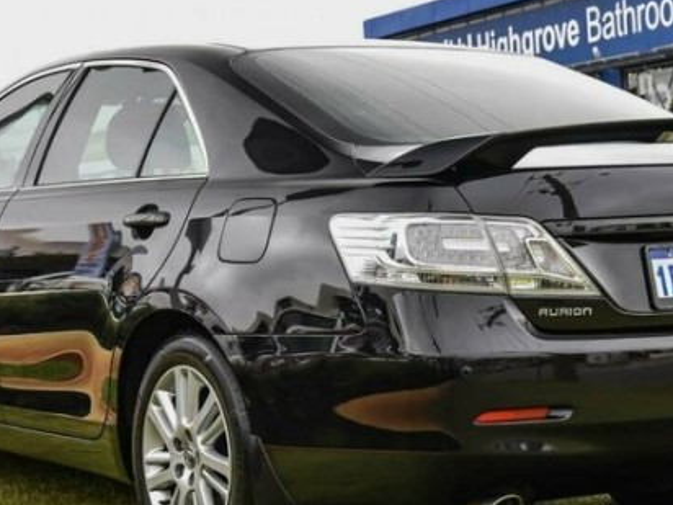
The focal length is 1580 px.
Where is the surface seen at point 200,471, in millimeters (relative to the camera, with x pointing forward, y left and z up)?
(4194, 362, -580)

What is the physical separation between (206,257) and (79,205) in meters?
0.79

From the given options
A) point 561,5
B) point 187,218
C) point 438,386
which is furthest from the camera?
point 561,5

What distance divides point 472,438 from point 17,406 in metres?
1.97

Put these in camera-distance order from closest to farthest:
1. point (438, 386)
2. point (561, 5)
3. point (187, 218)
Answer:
point (438, 386)
point (187, 218)
point (561, 5)

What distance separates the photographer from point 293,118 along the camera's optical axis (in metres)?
4.20

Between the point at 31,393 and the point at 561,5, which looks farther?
the point at 561,5

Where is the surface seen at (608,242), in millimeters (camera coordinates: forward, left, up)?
(3737, -643, 23)

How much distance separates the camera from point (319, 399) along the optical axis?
149 inches

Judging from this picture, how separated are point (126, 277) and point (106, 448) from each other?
1.78ft

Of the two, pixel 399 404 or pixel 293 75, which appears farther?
pixel 293 75

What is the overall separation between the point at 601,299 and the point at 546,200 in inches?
10.5

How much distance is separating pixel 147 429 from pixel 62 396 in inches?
19.3

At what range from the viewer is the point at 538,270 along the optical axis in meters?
3.66

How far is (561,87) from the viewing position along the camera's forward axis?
4.81 metres

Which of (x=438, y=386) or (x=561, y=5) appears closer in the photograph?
(x=438, y=386)

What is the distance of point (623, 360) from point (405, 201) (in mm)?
622

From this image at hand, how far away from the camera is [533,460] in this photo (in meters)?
3.63

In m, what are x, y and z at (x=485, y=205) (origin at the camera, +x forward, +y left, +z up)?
(3.68, -0.35, 0.11)

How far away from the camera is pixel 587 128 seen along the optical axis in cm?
382

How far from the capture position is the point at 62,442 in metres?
4.85

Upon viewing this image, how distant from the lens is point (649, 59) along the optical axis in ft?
168

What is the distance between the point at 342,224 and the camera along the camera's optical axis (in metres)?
3.78
